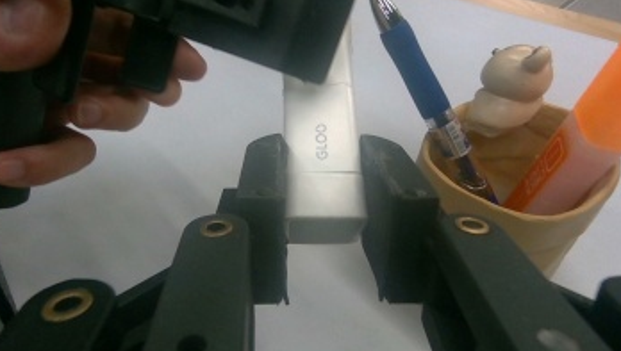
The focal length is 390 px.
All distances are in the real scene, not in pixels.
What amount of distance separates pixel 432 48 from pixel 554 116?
0.221 m

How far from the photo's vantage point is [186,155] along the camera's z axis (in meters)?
0.271

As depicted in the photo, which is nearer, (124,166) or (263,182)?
(263,182)

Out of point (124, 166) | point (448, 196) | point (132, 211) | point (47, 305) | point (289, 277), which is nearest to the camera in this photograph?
point (47, 305)

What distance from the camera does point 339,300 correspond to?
0.193 metres

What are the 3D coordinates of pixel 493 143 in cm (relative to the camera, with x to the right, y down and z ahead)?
(8.7, -1.5, 18.9)

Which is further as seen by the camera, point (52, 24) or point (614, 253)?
point (614, 253)

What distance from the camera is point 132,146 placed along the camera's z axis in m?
0.279

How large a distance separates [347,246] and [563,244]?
10.2cm

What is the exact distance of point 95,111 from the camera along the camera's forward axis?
0.145 metres

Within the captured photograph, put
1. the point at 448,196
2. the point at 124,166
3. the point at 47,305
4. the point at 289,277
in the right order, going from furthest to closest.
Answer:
the point at 124,166
the point at 289,277
the point at 448,196
the point at 47,305

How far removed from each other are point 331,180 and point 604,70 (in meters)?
0.117

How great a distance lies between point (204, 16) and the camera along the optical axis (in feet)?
0.297

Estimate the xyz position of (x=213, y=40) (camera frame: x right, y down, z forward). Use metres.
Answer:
(-0.024, -0.033, 0.092)

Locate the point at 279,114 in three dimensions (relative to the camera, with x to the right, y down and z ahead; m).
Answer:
(-0.025, -0.048, 0.304)

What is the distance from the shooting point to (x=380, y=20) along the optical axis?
0.145 meters

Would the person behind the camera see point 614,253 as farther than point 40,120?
Yes

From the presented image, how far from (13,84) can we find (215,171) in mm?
137

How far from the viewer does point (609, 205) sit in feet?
0.763

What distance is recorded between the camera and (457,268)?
0.064m

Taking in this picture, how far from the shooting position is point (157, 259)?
21.1 cm

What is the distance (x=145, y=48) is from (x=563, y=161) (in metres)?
0.163

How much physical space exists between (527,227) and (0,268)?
262 mm
